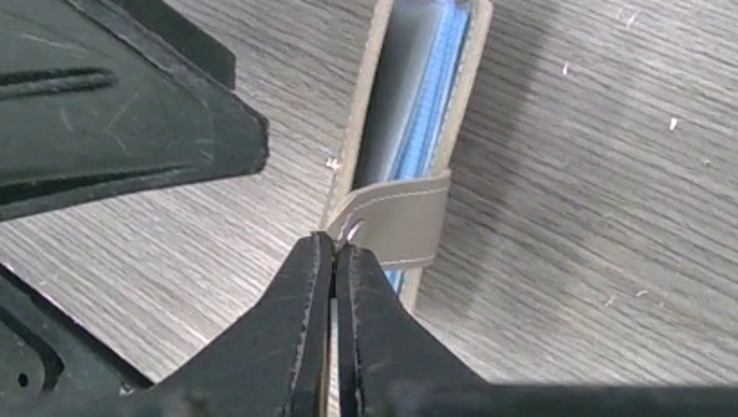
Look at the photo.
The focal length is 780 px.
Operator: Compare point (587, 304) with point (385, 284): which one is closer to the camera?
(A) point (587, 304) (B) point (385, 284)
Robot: B
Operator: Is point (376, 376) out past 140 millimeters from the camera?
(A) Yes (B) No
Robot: B
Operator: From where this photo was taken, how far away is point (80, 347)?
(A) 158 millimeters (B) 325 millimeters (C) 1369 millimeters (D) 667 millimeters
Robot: B
